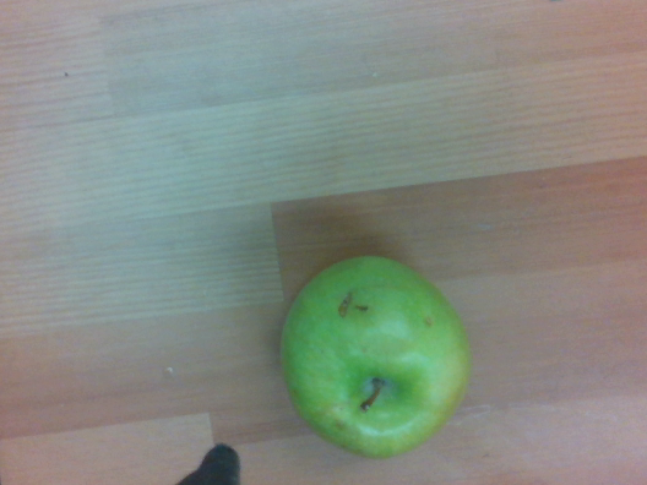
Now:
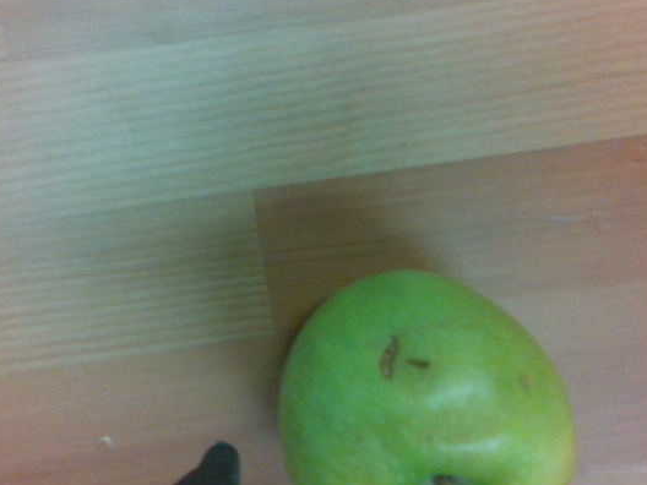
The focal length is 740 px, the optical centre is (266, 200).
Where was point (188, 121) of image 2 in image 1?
[228, 157]
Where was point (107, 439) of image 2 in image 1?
[170, 369]
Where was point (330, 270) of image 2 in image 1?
[323, 259]
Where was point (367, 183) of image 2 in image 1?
[348, 199]
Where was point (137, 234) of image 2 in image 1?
[193, 231]
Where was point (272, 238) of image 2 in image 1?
[284, 236]
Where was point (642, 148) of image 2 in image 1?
[543, 179]
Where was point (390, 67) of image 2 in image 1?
[364, 122]
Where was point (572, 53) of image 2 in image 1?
[492, 113]
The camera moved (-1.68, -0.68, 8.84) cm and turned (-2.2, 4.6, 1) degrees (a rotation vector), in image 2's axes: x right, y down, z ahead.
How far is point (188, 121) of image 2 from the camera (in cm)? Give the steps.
In image 1: (228, 157)
Lens distortion: small
Without the rotation = (228, 157) rotated by (2.2, -4.6, -1) degrees = (167, 129)
Shift in x = 167 - 188 = -21 px
Pixels from centre = 167 - 266 = -99 px
Depth = (focal length × move right - pixels from centre × move ahead) / shift = (740 × (-1.68) - (-99) × 8.84) / (-21) = (-1243.2 - (-875.16)) / (-21) = -368.04 / (-21) = 17.5 cm
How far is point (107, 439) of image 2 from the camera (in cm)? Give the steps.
In image 1: (170, 369)
Lens distortion: small
Without the rotation = (170, 369) rotated by (2.2, -4.6, -1) degrees = (113, 344)
Shift in y = 344 - 439 = -95 px
Pixels from centre = 344 - 200 = 144 px
Depth = (focal length × move down - pixels from centre × move ahead) / shift = (740 × (-0.68) - 144 × 8.84) / (-95) = (-503.2 - 1272.96) / (-95) = -1776.16 / (-95) = 18.7 cm
